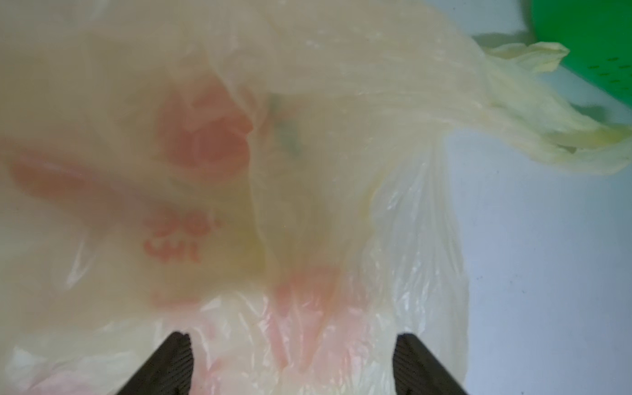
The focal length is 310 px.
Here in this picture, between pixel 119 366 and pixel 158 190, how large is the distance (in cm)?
7.4

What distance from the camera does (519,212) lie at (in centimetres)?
18.4

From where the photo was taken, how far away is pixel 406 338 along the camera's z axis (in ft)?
0.307

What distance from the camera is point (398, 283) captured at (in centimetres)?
16.3

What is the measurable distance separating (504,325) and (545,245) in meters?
0.050

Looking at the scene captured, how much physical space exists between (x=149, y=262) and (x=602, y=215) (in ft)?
0.839

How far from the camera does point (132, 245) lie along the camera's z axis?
5.12 inches

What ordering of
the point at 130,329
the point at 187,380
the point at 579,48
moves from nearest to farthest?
the point at 187,380 < the point at 130,329 < the point at 579,48

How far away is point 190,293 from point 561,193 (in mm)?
212

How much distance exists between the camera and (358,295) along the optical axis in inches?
6.12

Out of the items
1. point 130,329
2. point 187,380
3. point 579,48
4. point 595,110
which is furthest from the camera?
point 595,110

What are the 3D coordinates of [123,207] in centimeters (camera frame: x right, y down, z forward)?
(-8.5, 0.4, 12.9)

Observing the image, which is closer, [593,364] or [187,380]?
[187,380]

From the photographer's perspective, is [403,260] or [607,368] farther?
[607,368]

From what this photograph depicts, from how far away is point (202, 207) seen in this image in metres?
0.137

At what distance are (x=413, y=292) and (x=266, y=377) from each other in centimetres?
8.4

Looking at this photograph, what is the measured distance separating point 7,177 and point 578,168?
0.290 m

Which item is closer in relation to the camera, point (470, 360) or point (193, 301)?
point (193, 301)

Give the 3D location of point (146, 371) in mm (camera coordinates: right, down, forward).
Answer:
(-42, 40, 75)

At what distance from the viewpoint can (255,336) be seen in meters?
0.142

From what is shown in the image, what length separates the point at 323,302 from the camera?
0.151 m

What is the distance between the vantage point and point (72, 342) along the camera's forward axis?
0.416 feet

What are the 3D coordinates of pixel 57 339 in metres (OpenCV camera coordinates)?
(-0.110, 0.056, 0.125)
